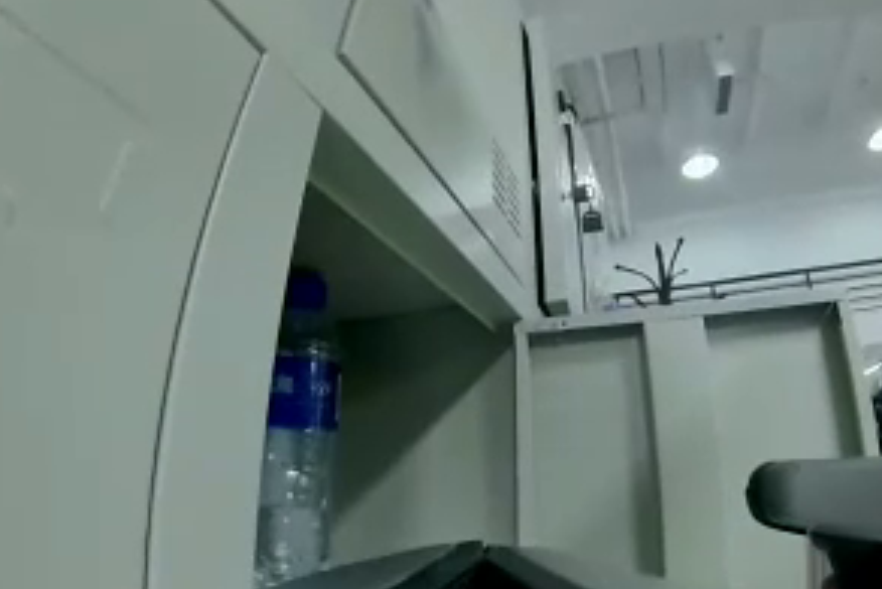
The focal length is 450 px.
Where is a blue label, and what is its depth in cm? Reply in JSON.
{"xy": [300, 382], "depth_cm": 29.2}
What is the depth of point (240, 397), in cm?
10.5
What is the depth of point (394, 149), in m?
0.195
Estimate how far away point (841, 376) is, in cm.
28.3
